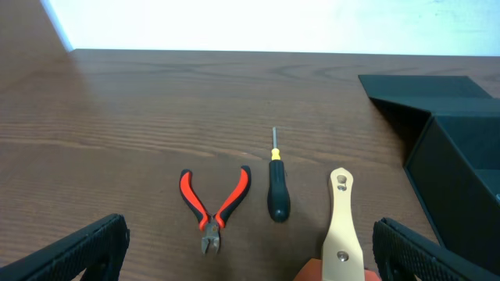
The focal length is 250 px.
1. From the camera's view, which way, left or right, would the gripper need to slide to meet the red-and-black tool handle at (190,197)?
Left
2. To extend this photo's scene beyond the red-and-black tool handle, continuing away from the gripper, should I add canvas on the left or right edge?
Left
